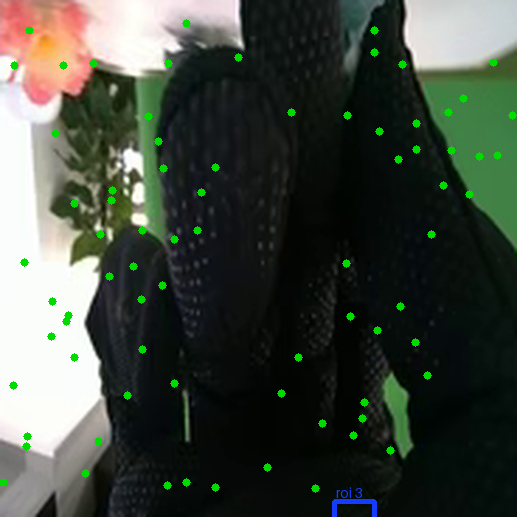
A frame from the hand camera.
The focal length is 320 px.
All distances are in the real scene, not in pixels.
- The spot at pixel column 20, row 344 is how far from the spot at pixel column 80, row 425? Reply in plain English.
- It's about 0.62 m.
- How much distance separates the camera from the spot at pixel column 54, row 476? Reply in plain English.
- I'd estimate 2.56 m.
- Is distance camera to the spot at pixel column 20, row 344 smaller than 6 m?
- Yes
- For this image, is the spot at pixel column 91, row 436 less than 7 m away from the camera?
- Yes
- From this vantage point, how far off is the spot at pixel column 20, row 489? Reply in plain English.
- Roughly 2.51 m.
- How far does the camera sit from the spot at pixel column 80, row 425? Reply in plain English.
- The spot at pixel column 80, row 425 sits about 2.78 m away.
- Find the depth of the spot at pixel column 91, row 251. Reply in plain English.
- 2.62 m or so.
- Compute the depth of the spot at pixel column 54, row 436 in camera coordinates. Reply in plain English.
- Maybe 2.59 m.
